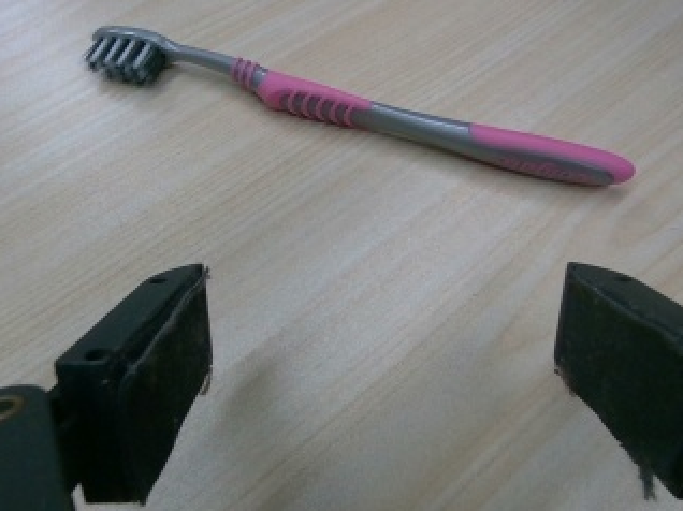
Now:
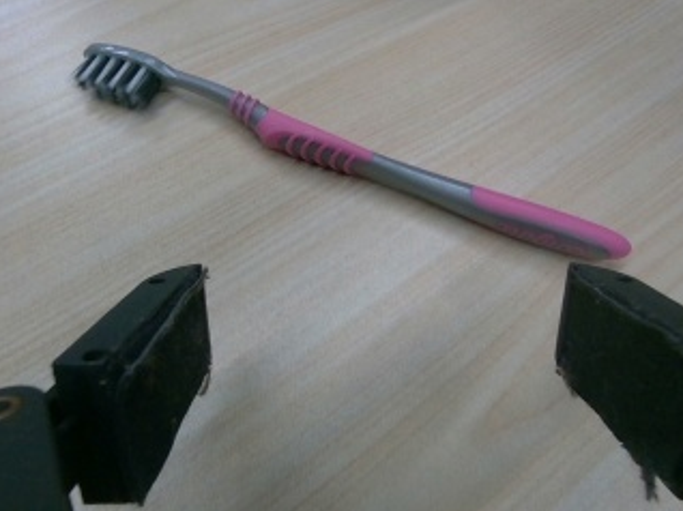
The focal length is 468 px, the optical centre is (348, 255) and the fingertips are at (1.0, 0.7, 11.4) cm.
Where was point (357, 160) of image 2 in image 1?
[356, 109]
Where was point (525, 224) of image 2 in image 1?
[525, 155]
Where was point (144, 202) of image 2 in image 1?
[157, 168]
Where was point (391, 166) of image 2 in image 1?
[390, 112]
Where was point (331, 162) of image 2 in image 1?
[332, 115]
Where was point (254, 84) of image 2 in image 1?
[254, 53]
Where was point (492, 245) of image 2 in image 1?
[495, 181]
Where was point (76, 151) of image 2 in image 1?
[90, 128]
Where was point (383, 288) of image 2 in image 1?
[390, 228]
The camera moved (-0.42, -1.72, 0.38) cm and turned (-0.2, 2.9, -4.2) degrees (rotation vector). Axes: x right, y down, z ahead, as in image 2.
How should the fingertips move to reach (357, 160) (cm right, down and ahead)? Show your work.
Match in image 1: (356, 109)
Lens distortion: small
Corrected for the turn = (356, 109) rotated by (0.2, -2.9, 4.2) degrees = (343, 107)
Disparity in y = 107 − 160 = -53 px
Pixels from centre = 107 − 255 = -148 px
Depth = (focal length × move down − pixels from centre × move ahead) / disparity = (468 × (-1.72) − (-148) × 0.38) / (-53) = (-804.96 − (-56.24)) / (-53) = -748.72 / (-53) = 14.1 cm
Right of the camera = (x − centre x) × depth / focal length = (357 − 348) × 14.1 / 468 = 0.3 cm
Down from the camera = (y − centre y) × depth / focal length = (160 − 255) × 14.1 / 468 = -2.9 cm
Offset = (right, down, depth) − fingertips = (0.3, -2.9, 14.1) − (1.0, 0.7, 11.4) = (-0.7, -3.6, 2.7) cm
Between the fingers? no
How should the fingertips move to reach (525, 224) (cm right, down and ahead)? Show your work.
Match in image 1: (525, 155)
Lens distortion: small
Corrected for the turn = (525, 155) rotated by (0.2, -2.9, 4.2) degrees = (505, 167)
Disparity in y = 167 − 224 = -57 px
Pixels from centre = 167 − 255 = -88 px
Depth = (focal length × move down − pixels from centre × move ahead) / disparity = (468 × (-1.72) − (-88) × 0.38) / (-57) = (-804.96 − (-33.44)) / (-57) = -771.52 / (-57) = 13.5 cm
Right of the camera = (x − centre x) × depth / focal length = (525 − 348) × 13.5 / 468 = 5.1 cm
Down from the camera = (y − centre y) × depth / focal length = (224 − 255) × 13.5 / 468 = -0.9 cm
Offset = (right, down, depth) − fingertips = (5.1, -0.9, 13.5) − (1.0, 0.7, 11.4) = (4.1, -1.6, 2.1) cm
Between the fingers? no
